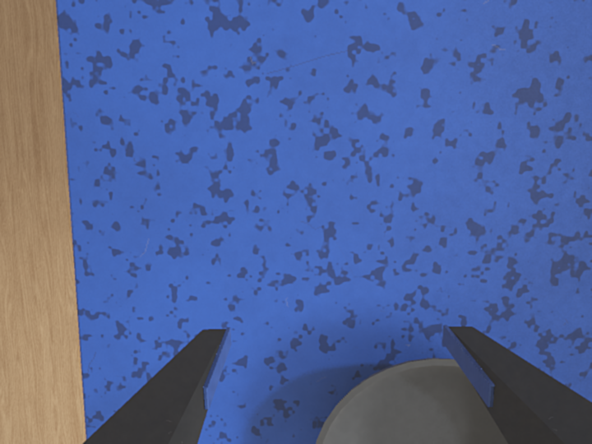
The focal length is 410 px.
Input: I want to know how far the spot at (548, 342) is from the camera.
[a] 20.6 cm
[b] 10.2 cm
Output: [a] 20.6 cm
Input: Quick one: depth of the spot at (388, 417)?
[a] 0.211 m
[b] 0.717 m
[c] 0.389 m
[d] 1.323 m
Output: [a] 0.211 m
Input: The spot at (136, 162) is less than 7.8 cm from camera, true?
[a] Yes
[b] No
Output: [b] No
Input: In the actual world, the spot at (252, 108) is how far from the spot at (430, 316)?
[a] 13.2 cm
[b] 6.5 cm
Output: [a] 13.2 cm
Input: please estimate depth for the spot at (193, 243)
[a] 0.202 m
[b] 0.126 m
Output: [a] 0.202 m
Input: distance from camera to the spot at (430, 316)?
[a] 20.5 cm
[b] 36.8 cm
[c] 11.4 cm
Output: [a] 20.5 cm
